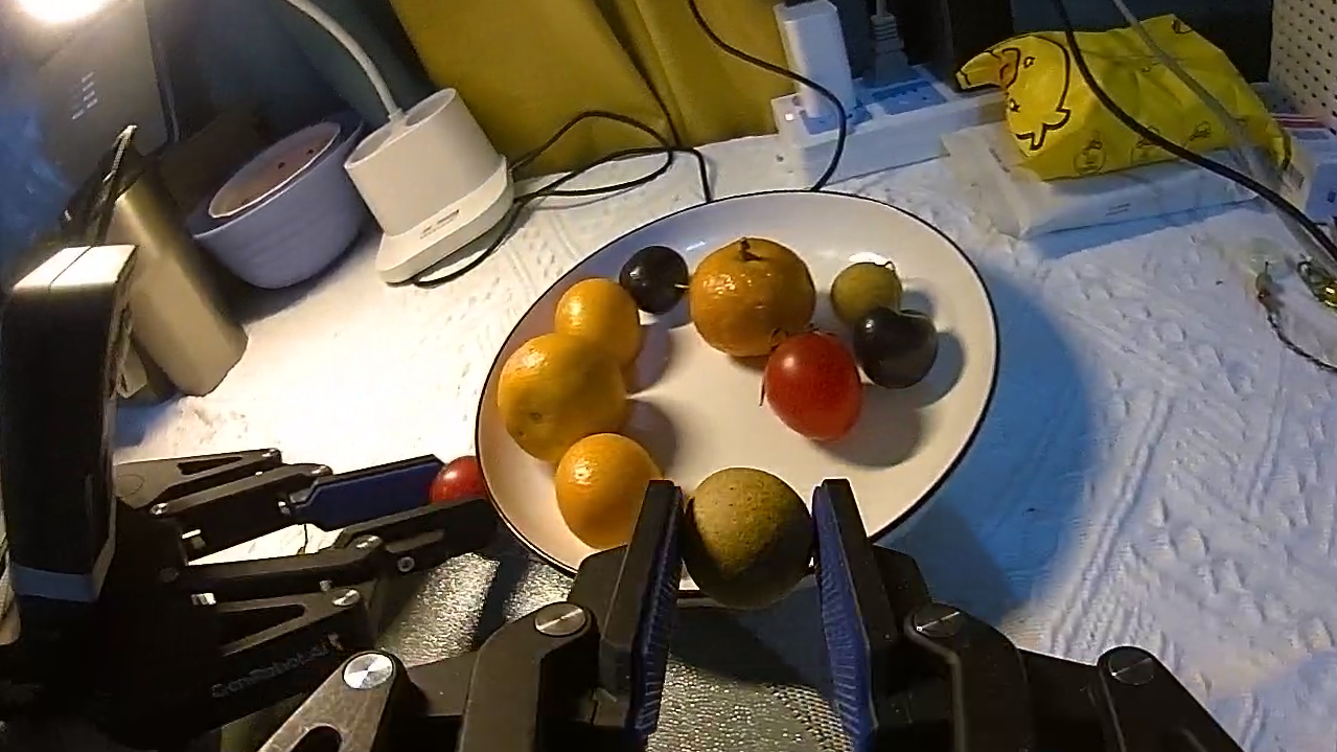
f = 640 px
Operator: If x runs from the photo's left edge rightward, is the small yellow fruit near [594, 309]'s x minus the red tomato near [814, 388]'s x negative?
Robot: yes
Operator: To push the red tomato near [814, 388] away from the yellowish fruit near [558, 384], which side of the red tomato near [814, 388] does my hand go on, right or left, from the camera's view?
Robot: left
